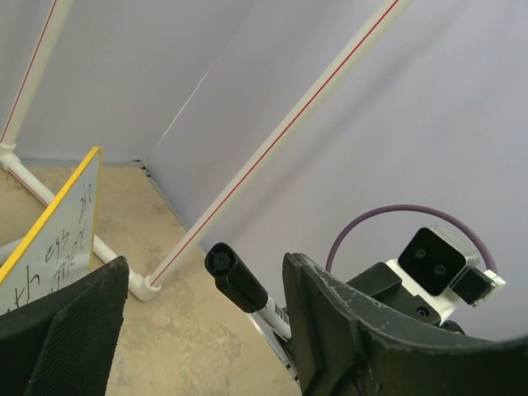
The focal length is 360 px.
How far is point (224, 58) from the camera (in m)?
0.869
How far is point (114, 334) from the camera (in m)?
0.115
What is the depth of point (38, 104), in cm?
66.1
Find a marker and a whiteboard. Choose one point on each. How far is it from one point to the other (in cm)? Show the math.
Marker: pixel (238, 285), depth ≈ 13.2 cm
Whiteboard: pixel (46, 263), depth ≈ 33.0 cm
Offset across the image ≈ 17.8 cm
Depth offset = 33.0 − 13.2 = 19.8 cm
Total distance = √(offset across the image² + depth offset²) = √(17.8² + 19.8²) = 26.6 cm
